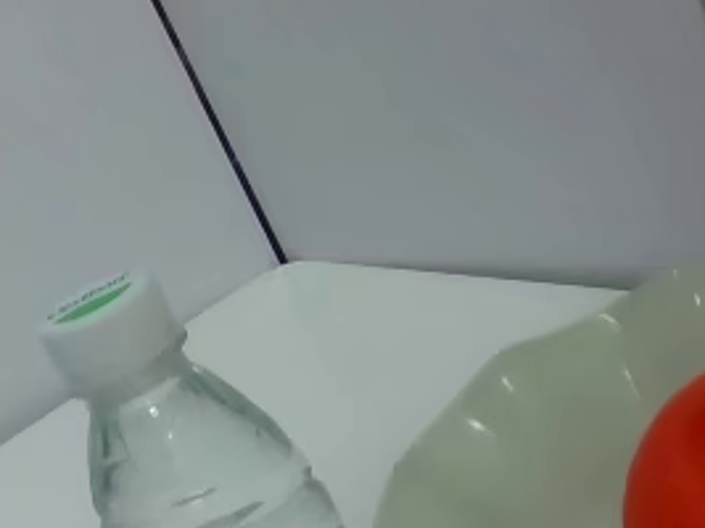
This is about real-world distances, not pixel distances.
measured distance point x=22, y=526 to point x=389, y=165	262 millimetres
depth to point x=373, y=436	691 millimetres
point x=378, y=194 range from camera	856 millimetres
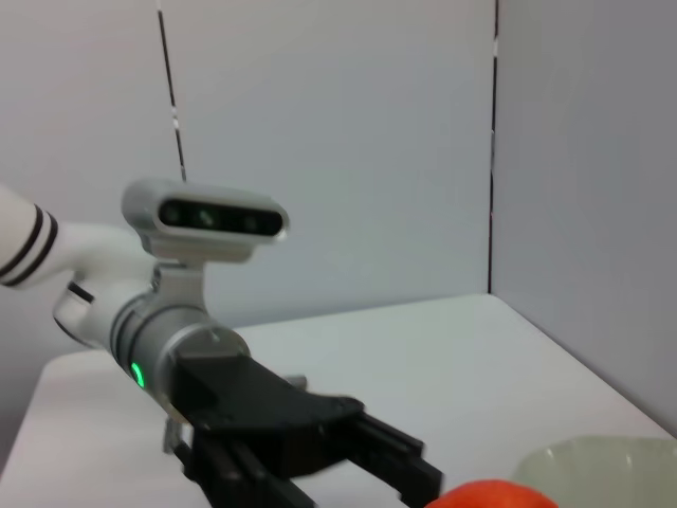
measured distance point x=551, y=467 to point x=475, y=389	202 millimetres
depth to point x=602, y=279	676 millimetres
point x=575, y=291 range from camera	724 millimetres
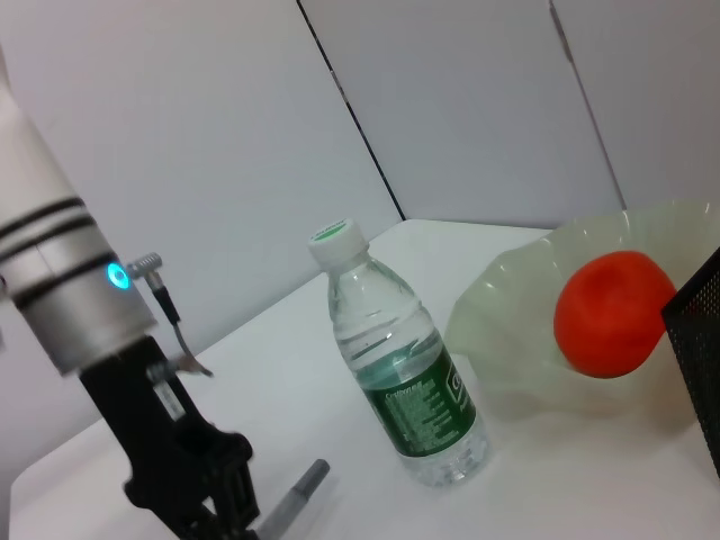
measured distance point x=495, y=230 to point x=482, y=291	263 millimetres
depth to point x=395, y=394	407 millimetres
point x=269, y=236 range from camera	907 millimetres
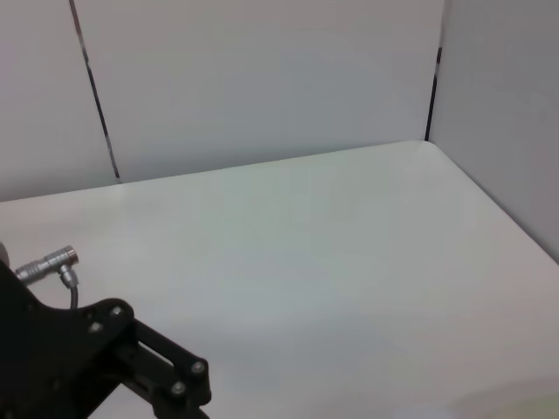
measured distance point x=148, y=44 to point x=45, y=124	147 millimetres
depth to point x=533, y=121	509 millimetres
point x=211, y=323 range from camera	452 millimetres
